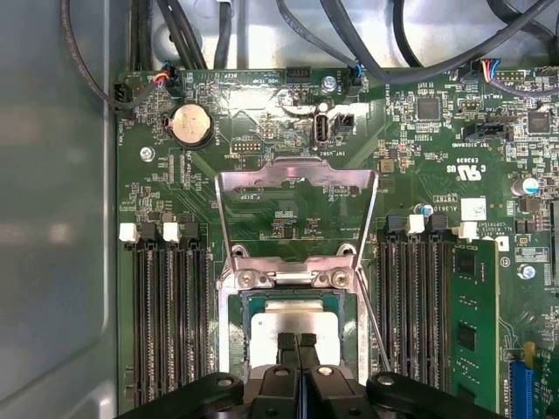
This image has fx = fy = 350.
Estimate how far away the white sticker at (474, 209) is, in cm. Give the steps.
Actual size ≈ 1.3 cm
Endpoints: (461, 209), (486, 209)
Apparent size = 486 - 461 = 25 px
Distance = focal length × actual size / apparent size = 350 × 1.3 / 25 = 18.2 cm
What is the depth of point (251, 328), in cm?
17.0
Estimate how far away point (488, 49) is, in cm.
16.9
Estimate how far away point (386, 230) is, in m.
0.17
